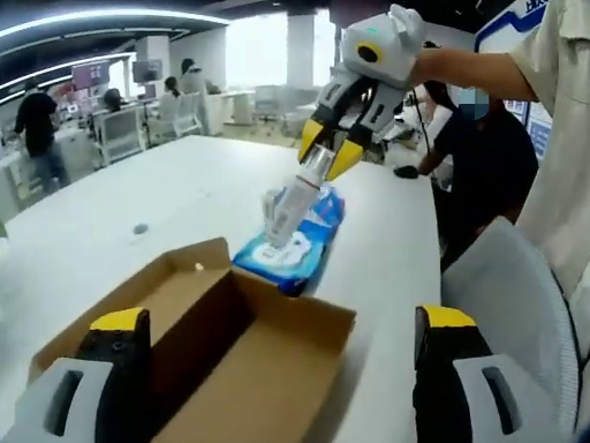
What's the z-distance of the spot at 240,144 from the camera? around 101.6 cm
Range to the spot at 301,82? around 447.3 cm
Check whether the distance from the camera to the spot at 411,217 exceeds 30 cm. yes
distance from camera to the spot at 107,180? around 67.8 cm
